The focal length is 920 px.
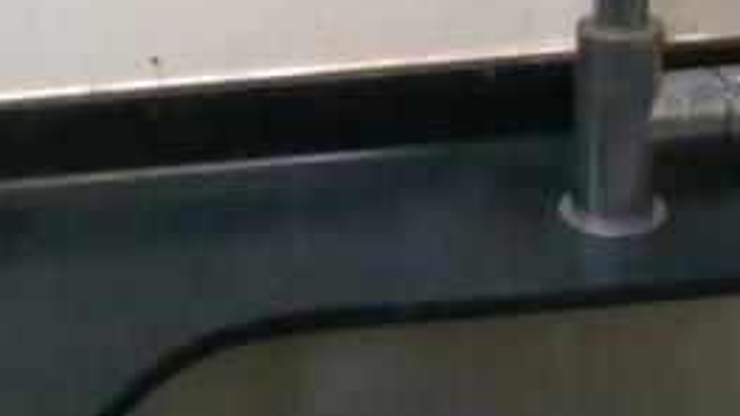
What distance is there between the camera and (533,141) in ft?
1.647

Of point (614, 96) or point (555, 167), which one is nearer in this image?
point (614, 96)

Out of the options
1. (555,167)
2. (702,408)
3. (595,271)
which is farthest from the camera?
(555,167)

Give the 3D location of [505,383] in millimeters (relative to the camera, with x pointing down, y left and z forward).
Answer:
(70, -54, 378)

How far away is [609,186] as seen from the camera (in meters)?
0.416

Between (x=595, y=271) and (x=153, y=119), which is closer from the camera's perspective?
(x=595, y=271)

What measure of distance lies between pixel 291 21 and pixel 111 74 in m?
0.104

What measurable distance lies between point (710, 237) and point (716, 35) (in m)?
0.138

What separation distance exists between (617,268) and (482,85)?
0.452 ft

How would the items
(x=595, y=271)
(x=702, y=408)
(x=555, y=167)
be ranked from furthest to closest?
1. (x=555, y=167)
2. (x=595, y=271)
3. (x=702, y=408)

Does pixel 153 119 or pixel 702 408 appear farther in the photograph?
pixel 153 119

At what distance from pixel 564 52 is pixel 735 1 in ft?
0.314

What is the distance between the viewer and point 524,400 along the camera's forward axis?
37.3 cm

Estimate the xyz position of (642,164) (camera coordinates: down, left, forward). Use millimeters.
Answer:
(-20, -121, 411)

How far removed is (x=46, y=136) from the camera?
0.503 m

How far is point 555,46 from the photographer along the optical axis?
49.5 cm

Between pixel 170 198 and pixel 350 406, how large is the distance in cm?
17.0

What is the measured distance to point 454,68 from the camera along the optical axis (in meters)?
0.489

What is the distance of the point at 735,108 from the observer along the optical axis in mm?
400

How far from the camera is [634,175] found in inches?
16.22

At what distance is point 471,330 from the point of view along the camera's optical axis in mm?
380

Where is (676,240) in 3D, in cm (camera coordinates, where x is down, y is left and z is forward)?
(1.4, -13.7, 41.6)

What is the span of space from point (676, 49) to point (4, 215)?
1.207 feet
